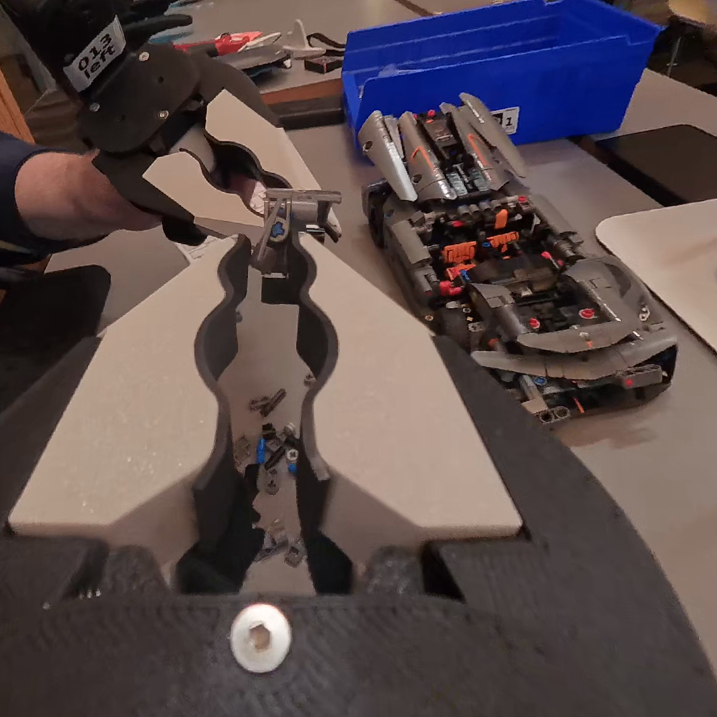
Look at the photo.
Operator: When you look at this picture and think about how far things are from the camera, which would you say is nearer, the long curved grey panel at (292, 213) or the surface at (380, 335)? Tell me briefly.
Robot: The surface at (380, 335), it seems.
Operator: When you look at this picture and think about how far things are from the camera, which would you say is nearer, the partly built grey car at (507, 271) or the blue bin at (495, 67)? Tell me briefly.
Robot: The partly built grey car, it seems.
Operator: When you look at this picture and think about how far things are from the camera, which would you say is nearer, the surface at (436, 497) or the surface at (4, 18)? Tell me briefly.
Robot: The surface at (436, 497), it seems.
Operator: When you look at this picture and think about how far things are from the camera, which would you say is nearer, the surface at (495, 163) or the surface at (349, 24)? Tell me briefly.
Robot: The surface at (495, 163), it seems.
